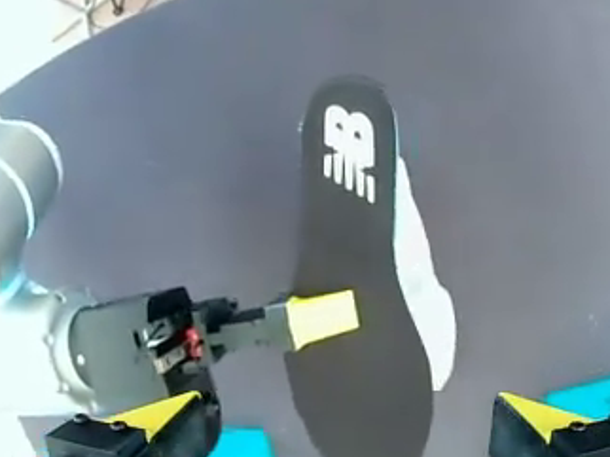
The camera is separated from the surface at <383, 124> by 23cm.
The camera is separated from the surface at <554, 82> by 41cm.
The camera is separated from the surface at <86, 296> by 27cm.
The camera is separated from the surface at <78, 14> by 139cm.
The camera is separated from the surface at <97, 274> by 57cm.
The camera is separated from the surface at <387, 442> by 22cm.
